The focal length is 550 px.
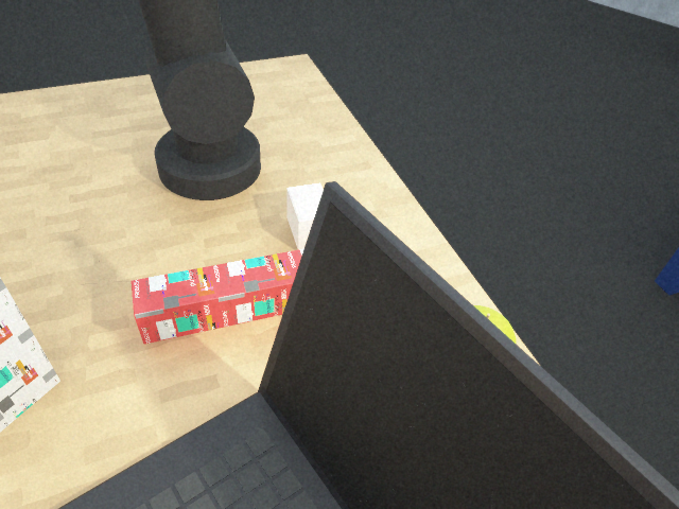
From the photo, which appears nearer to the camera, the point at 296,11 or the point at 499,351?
the point at 499,351

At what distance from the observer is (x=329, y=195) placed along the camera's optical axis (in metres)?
0.33

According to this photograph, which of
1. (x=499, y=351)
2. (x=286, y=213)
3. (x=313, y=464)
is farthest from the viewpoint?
(x=286, y=213)

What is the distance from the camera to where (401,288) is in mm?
300

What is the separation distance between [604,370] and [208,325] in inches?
45.76

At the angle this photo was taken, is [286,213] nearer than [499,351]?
No

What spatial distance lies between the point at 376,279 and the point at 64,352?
0.31 m

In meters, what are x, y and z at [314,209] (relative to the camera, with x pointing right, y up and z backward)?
(-0.025, 0.045, -0.550)

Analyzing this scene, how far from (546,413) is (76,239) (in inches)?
19.32

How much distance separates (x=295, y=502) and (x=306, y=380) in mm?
85

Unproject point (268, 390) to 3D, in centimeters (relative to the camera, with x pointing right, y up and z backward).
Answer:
(-5.5, -10.7, -43.0)

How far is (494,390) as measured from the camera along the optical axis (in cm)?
26.5

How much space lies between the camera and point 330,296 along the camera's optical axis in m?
0.35

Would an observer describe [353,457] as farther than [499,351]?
Yes

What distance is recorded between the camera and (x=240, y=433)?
1.371 ft

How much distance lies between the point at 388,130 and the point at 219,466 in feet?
5.70

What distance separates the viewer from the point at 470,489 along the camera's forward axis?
0.29 meters

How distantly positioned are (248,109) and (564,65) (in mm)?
2301

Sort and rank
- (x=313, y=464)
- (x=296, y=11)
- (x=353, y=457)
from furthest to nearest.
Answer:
(x=296, y=11) → (x=313, y=464) → (x=353, y=457)

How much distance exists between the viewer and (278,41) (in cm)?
243.9

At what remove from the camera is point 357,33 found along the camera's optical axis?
254.8 cm

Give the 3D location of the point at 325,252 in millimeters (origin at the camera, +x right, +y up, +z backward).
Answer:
(-9, 1, -345)

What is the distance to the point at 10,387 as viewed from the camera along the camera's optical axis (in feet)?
1.33
